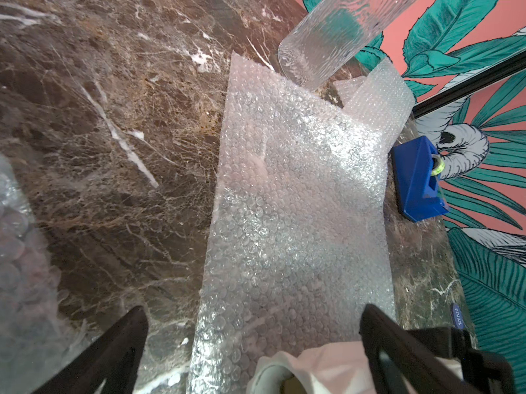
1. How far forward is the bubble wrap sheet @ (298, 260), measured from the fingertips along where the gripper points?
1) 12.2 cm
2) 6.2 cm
1)
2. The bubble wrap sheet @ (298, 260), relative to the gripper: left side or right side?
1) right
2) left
1)
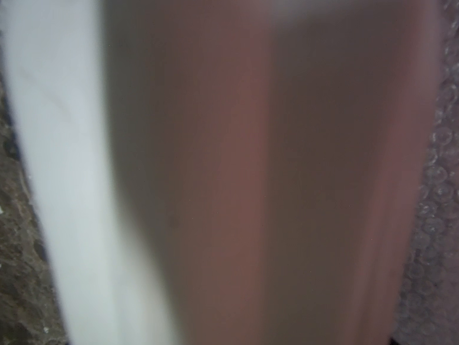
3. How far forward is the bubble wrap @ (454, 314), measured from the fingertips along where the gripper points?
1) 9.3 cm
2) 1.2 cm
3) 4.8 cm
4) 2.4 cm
4)
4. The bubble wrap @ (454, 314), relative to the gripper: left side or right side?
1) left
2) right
2)
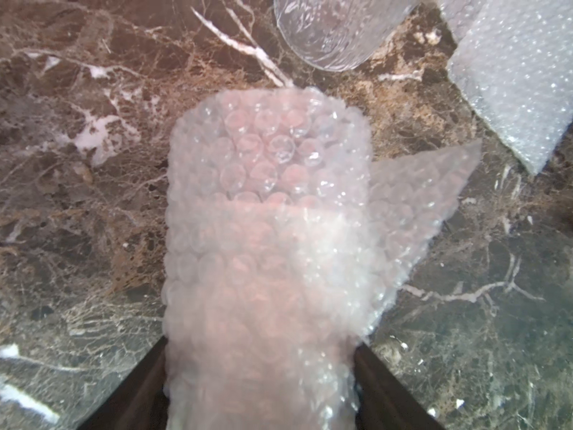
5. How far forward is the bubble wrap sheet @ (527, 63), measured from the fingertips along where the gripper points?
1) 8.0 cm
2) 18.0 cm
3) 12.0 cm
2)
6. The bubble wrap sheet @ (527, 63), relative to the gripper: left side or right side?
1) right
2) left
1)
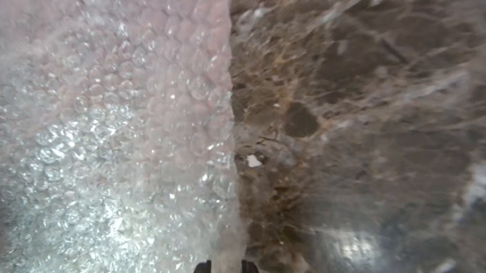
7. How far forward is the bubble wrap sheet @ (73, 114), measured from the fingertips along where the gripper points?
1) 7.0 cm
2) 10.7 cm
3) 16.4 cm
1)
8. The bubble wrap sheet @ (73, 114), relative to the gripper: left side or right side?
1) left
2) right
1)
